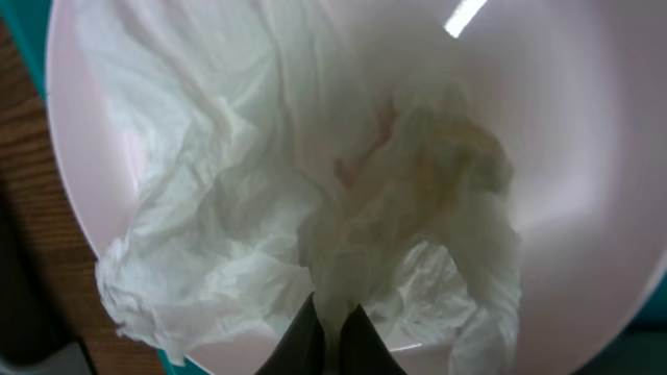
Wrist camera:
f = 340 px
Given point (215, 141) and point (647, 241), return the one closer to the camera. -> point (647, 241)
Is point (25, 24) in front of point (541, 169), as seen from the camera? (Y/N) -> N
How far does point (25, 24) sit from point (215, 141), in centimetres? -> 8.5 cm
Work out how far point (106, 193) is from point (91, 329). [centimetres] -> 11.3 cm
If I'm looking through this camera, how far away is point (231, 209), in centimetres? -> 11.8 cm
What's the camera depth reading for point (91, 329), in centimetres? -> 19.2 cm
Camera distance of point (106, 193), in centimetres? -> 13.0 cm
